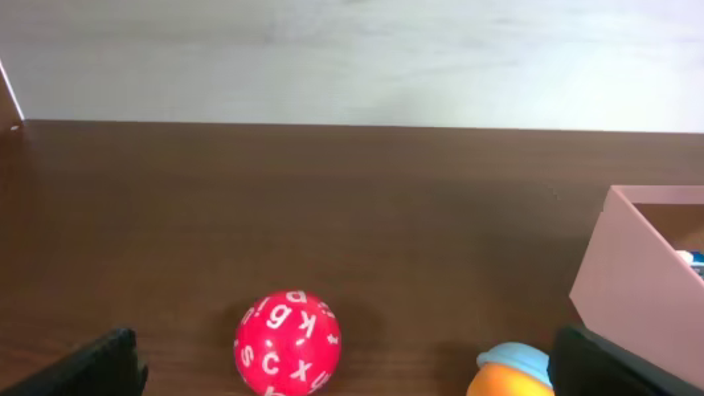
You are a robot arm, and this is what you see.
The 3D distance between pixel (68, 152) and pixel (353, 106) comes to 15.1 in.
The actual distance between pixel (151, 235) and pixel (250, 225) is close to 3.7 in.
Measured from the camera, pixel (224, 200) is 17.9 in away.
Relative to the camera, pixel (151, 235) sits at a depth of 15.9 in.
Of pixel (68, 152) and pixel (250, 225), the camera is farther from pixel (68, 152).
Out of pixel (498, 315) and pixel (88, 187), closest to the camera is pixel (498, 315).
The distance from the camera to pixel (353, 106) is 23.9 in.
